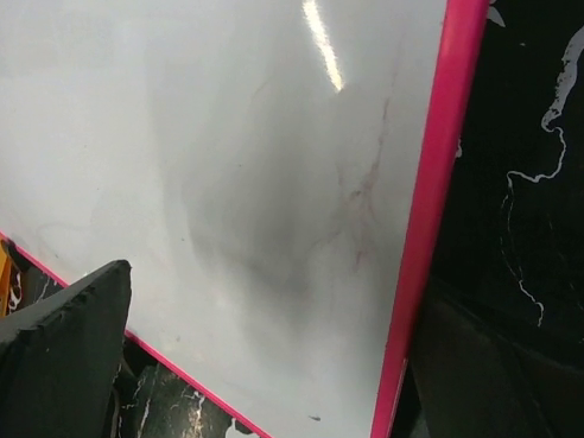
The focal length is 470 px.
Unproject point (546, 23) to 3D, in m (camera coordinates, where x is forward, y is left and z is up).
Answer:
(0.184, -0.099, 0.076)

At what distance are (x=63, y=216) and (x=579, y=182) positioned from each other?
243 mm

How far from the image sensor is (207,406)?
0.285 metres

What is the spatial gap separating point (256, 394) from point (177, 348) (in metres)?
0.054

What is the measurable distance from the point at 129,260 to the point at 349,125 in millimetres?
151

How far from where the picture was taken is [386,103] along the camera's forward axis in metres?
0.096

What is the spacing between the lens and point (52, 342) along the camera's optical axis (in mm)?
90

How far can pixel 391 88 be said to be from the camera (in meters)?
0.094

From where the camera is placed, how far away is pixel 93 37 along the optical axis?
0.478 ft

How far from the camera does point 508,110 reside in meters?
0.191

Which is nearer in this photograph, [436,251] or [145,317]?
[436,251]

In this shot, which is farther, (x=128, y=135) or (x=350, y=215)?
(x=128, y=135)

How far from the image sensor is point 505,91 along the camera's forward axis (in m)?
0.192

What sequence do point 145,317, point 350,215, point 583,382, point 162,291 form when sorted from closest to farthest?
point 583,382 → point 350,215 → point 162,291 → point 145,317

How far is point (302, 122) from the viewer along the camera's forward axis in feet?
0.365

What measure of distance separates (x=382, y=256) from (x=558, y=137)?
109mm

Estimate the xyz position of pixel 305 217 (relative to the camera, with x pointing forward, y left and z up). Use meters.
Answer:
(0.128, -0.004, 0.000)

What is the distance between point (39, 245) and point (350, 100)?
278 millimetres

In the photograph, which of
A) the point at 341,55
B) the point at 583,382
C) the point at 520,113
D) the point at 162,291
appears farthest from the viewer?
the point at 162,291

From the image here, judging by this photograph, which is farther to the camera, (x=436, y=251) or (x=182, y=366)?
(x=182, y=366)

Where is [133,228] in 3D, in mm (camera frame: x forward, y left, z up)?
(197, 69, -4)

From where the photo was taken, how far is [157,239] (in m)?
0.189

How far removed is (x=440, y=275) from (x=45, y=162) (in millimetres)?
196
